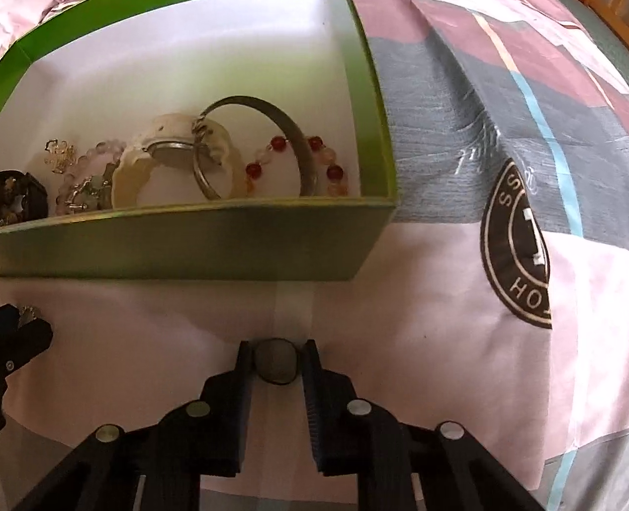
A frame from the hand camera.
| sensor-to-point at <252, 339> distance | 12.4cm |
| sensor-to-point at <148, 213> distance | 6.4cm |
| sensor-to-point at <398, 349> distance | 12.5cm |
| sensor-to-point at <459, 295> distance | 13.2cm |
